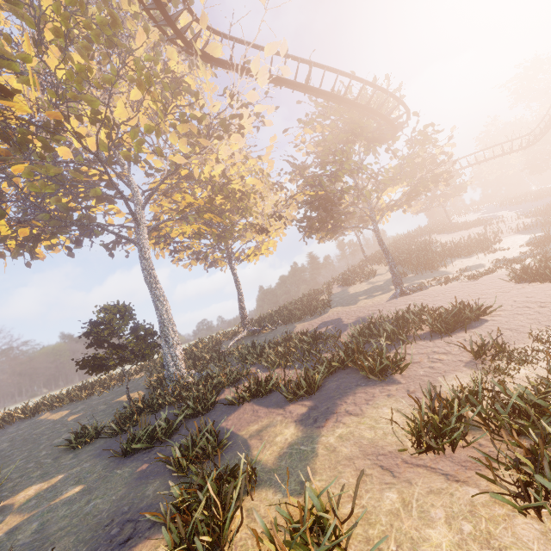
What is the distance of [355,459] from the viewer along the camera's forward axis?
6.84m

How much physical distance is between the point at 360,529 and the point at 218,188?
2324cm

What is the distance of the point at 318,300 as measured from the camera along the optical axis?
33969mm

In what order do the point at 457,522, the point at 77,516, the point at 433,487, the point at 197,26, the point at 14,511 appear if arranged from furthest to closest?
the point at 197,26, the point at 14,511, the point at 77,516, the point at 433,487, the point at 457,522

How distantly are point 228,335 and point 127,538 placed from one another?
2454cm

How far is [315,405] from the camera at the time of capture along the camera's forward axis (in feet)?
33.1

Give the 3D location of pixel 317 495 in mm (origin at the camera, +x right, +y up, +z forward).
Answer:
(803, -4229, 5297)

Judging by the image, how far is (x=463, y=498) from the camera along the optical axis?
496 cm

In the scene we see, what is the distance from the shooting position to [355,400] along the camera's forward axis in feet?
31.2

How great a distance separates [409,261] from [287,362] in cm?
2421

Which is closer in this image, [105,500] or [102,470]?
[105,500]

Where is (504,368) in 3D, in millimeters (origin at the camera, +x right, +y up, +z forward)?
(7255, -2954, 8711)

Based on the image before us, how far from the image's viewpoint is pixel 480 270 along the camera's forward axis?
23125mm

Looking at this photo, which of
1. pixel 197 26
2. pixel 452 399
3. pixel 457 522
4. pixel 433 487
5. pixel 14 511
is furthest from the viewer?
pixel 197 26

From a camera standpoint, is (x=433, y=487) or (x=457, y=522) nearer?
(x=457, y=522)

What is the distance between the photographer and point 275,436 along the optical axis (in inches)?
349

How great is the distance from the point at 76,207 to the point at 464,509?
31.6 m

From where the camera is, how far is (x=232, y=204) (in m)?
26.0

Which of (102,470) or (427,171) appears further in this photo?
(427,171)

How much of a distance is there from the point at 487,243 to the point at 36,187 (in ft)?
130

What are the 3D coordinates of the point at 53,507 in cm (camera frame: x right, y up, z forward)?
(-717, -750, 891)

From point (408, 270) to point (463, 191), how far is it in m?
20.0

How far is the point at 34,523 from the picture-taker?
8398mm
